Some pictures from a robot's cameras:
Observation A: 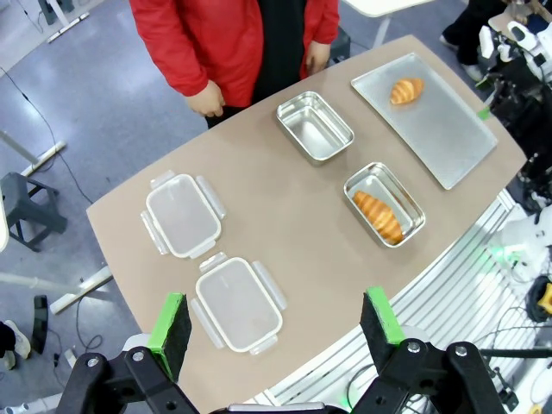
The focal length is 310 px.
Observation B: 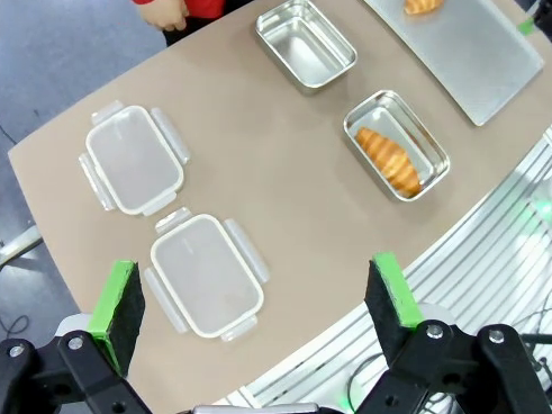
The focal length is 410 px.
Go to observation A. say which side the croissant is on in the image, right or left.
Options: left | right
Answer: right
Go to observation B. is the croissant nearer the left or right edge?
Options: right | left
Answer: right
